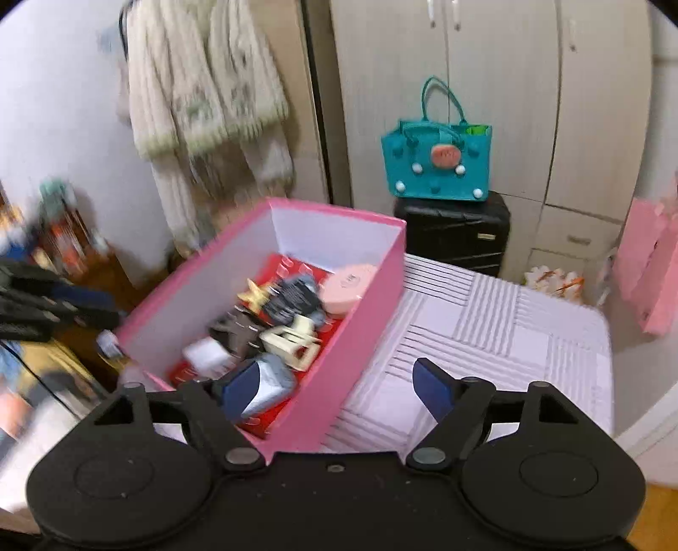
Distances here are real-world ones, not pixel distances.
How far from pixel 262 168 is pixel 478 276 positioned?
108.6 cm

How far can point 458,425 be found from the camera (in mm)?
66

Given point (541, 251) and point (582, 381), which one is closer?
point (582, 381)

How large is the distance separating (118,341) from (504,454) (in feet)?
1.103

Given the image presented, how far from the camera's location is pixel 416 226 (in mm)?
900

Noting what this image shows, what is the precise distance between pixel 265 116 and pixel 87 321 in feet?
3.472

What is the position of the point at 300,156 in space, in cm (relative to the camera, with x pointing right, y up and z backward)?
(-15.1, 59.4, -127.4)

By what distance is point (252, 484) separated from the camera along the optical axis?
48mm

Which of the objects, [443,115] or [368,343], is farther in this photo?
[443,115]

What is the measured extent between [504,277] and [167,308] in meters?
1.211

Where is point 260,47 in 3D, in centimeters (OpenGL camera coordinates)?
(-26.4, 87.6, -84.9)

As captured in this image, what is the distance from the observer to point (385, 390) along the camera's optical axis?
0.329 m

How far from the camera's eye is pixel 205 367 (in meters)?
0.322

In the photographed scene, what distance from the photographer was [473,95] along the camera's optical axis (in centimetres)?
75.7

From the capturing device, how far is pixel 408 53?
74.2 centimetres

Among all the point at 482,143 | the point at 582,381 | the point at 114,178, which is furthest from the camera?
the point at 114,178

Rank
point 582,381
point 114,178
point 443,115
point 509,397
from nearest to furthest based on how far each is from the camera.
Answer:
point 509,397
point 582,381
point 443,115
point 114,178

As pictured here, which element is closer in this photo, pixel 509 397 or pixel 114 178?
pixel 509 397

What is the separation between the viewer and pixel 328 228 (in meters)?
0.421

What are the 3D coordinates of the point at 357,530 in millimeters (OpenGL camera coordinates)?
(4, -36, -39)

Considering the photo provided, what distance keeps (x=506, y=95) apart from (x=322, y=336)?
909 mm

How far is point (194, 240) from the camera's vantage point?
134.3cm

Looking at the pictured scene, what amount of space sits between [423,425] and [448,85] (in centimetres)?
94.3
